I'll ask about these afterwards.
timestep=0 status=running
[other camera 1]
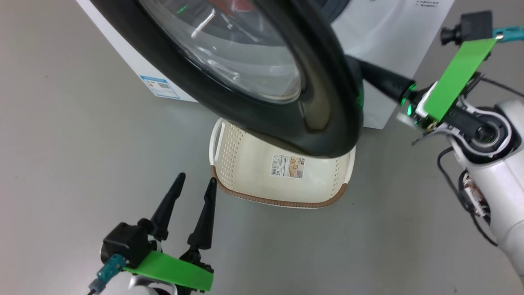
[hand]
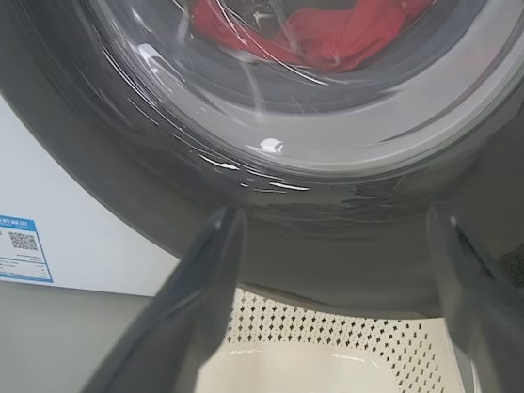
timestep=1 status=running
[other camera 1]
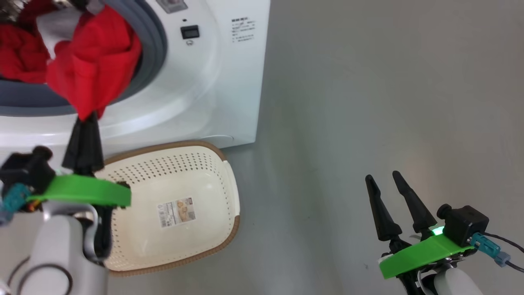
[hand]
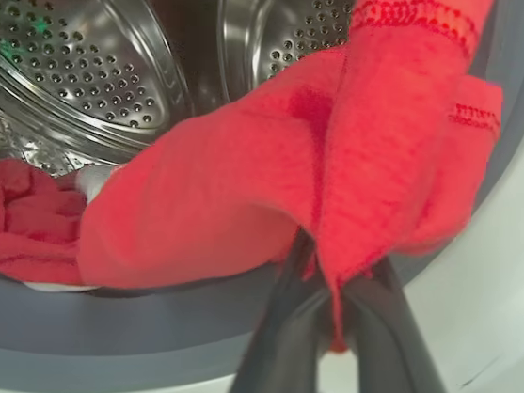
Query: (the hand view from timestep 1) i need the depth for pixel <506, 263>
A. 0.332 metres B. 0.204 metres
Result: B.
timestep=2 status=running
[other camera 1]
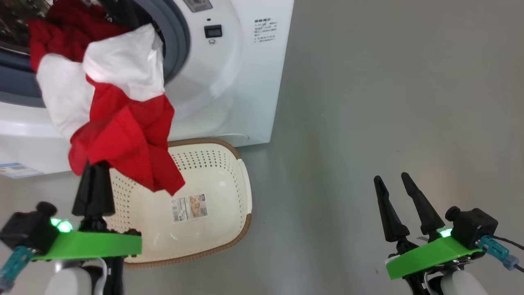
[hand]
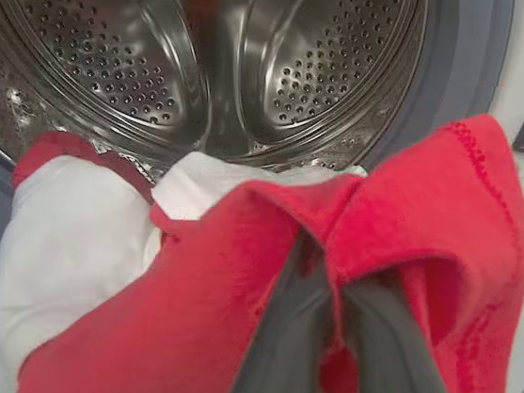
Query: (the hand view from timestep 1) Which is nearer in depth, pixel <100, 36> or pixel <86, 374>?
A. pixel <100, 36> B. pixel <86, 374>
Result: B.
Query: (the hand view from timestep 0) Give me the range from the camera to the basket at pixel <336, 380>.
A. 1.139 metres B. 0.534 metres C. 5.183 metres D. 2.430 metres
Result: B.
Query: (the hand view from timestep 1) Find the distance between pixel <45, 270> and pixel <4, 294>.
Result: 0.020 metres
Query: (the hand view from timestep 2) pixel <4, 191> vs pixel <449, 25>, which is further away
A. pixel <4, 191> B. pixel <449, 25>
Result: A.
